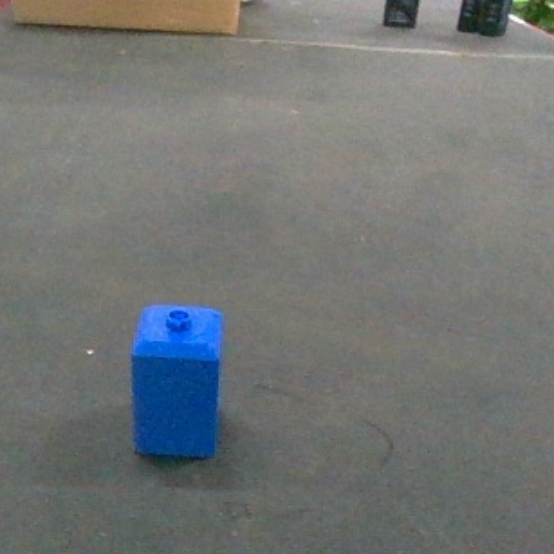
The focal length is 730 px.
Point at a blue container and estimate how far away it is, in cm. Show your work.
Location: (177, 338)
Edges: (171, 456), (178, 306)
Apparent size = √((178 − 171)² + (456 − 306)²) = 150 px
True size ≈ 8.2 cm
Depth = focal length × true size ÷ apparent size = 730 × 8.2 ÷ 150 = 39.9 cm
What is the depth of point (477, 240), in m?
0.67
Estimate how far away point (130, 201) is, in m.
0.71
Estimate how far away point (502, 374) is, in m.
0.48
